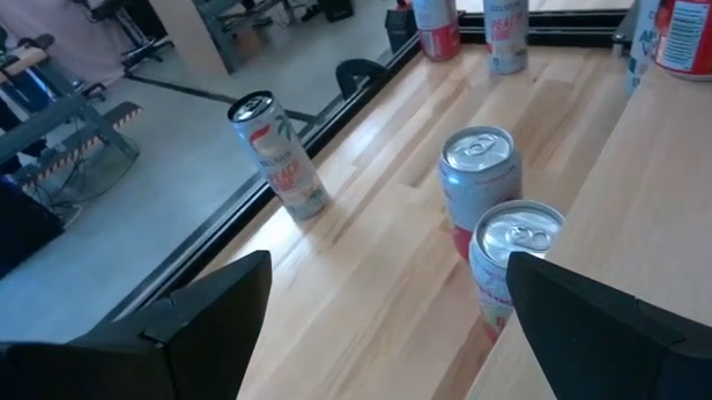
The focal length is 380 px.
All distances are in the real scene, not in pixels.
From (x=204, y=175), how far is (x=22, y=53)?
1741 mm

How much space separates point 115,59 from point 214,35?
1.871 meters

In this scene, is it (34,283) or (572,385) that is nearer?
(572,385)

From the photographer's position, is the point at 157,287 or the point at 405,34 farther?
the point at 405,34

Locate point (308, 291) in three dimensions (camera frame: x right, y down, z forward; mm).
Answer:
(-51, 98, 398)

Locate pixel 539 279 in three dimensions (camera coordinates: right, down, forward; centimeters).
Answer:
(4.5, 1.9, 9.0)

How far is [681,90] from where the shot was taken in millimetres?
227

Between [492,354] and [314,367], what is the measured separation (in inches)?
8.60

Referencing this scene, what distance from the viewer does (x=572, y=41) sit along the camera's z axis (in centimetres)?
54.8

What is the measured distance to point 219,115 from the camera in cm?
299.3

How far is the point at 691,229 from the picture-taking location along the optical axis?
0.557 feet

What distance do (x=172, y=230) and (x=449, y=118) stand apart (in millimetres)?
1984

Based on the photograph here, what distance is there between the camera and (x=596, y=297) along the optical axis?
0.244 ft

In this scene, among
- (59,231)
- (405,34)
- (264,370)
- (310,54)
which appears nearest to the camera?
(264,370)

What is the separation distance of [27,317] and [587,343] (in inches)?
103.78

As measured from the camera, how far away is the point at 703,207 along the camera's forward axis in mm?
175

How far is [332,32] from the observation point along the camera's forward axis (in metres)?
3.392

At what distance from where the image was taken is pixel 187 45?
3573 millimetres

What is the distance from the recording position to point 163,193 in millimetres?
2416

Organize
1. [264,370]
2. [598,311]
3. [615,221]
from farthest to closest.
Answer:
[264,370] > [615,221] > [598,311]

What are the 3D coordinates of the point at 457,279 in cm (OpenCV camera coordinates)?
(9.6, 7.5, 35.4)

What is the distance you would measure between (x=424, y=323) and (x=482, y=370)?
0.179 m

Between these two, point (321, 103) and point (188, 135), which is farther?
point (188, 135)
